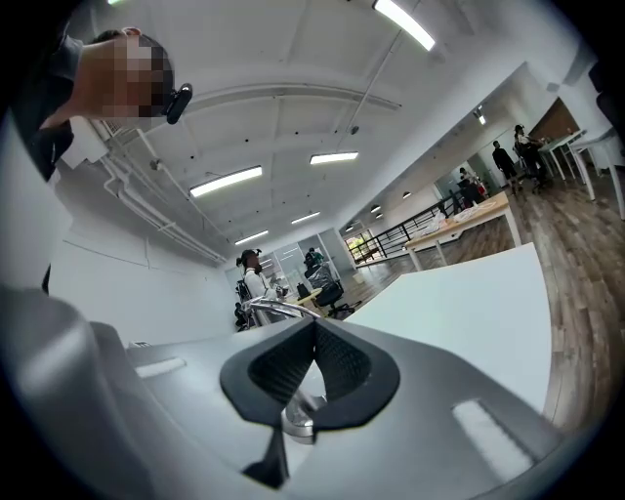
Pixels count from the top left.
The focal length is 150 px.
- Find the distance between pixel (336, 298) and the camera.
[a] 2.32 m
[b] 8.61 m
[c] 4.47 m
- [a] 2.32 m
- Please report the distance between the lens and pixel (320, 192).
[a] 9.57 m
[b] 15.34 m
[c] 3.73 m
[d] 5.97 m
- [d] 5.97 m
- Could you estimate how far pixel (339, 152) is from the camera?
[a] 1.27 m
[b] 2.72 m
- [b] 2.72 m
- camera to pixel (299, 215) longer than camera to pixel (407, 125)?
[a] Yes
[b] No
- [a] Yes
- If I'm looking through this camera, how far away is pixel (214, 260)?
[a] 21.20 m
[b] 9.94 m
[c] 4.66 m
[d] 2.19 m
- [c] 4.66 m
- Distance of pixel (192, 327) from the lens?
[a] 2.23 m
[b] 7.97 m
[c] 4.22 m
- [a] 2.23 m
